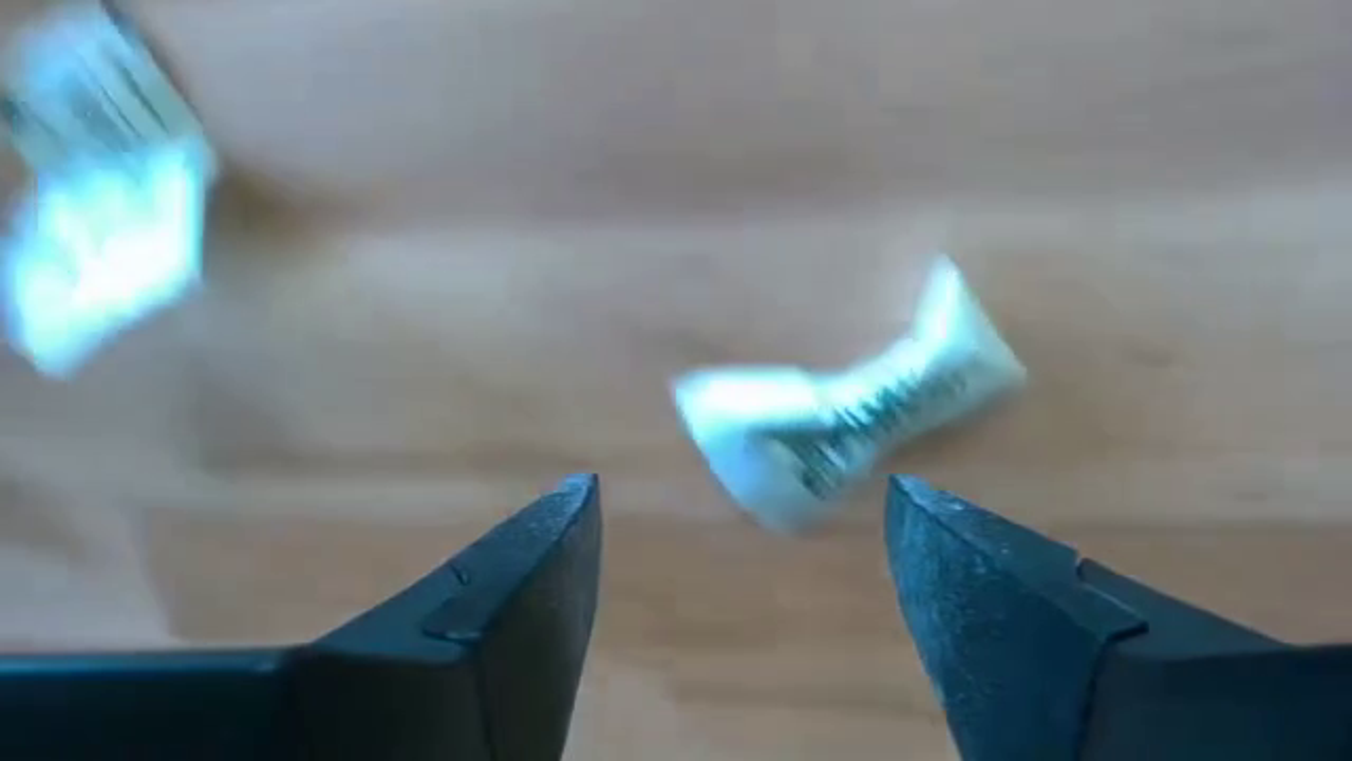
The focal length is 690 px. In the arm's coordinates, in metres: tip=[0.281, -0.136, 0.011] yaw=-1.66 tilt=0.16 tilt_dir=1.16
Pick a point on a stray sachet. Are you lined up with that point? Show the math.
Stray sachet: at (100, 254)
Going straight down, the gripper lands at: (758, 456)
Offset right in the image ≈ -0.113 m
Offset up in the image ≈ 0.036 m
Image right, in the arm's axes = (cos(yaw), sin(yaw)) = (cos(-1.66), sin(-1.66)) = (-0.089, -0.996)
Image up, in the arm's axes = (-sin(yaw), cos(yaw)) = (0.996, -0.089)
Move = offset right × image right + offset up × image up = -0.113 × (-0.089, -0.996) + 0.036 × (0.996, -0.089) = (0.046, 0.109) m
New position = tip + move = (0.281, -0.136) + (0.046, 0.109) = (0.327, -0.027) m
Distance to move = √(0.046² + 0.109²) = 0.118 m
Lined up (within 0.02 m)? 0.118 ≥ 0.02, so no
